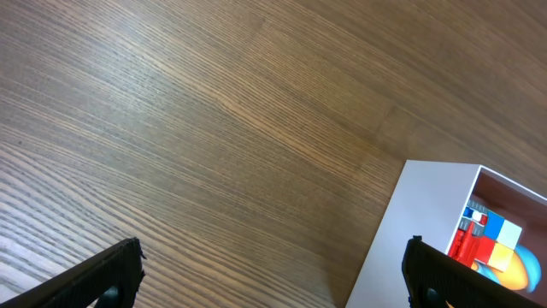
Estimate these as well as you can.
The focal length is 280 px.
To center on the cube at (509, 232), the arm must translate right.
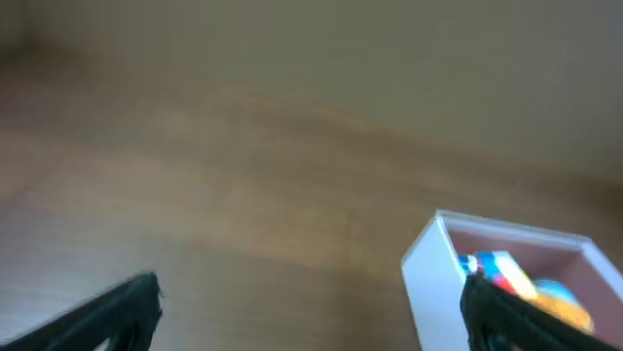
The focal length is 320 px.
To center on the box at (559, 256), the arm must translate right.
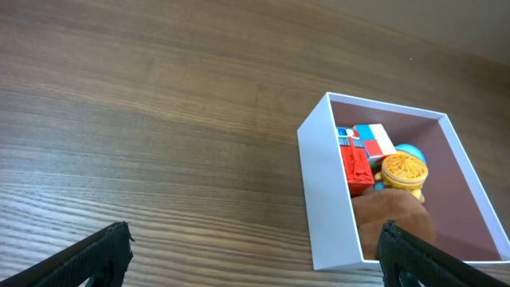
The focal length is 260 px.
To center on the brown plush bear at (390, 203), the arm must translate right.
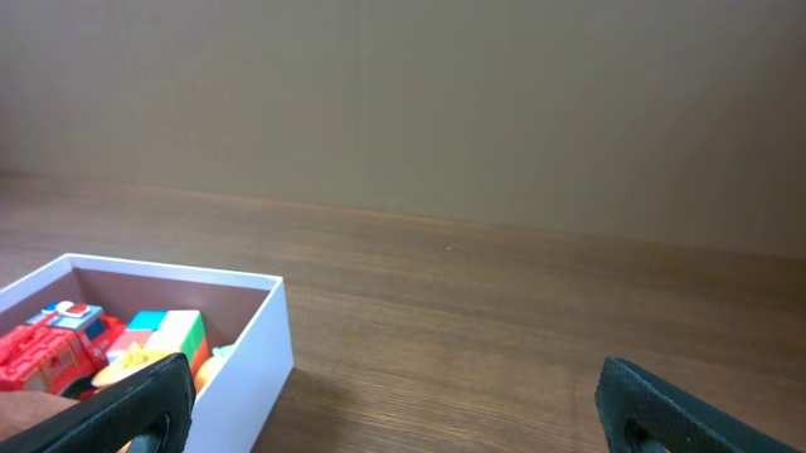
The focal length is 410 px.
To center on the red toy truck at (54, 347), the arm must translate left.
